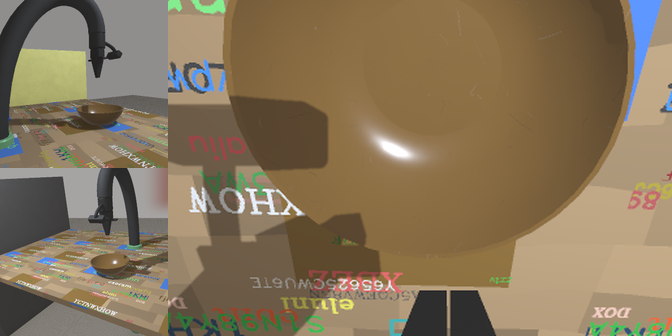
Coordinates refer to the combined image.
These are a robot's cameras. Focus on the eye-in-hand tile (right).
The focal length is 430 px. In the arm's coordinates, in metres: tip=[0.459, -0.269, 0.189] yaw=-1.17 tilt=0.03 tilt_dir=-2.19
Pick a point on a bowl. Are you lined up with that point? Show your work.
Bowl: pixel (429, 95)
Where the gripper would land: (442, 88)
Gap right in the image ≈ -0.008 m
Gap up in the image ≈ -0.004 m
Image right, in the arm's axes = (cos(yaw), sin(yaw)) = (cos(-1.17), sin(-1.17)) = (0.390, -0.921)
Image up, in the arm's axes = (-sin(yaw), cos(yaw)) = (0.921, 0.390)
Move = gap right × image right + gap up × image up = -0.008 × (0.390, -0.921) + (-0.004) × (0.921, 0.390) = (-0.007, 0.006) m
Goal = tip + move = (0.459, -0.269) + (-0.007, 0.006) = (0.452, -0.263) m
Distance to move = √((-0.007)² + 0.006²) = 0.009 m
Lined up (within 0.02 m)? 0.009 < 0.02, so yes
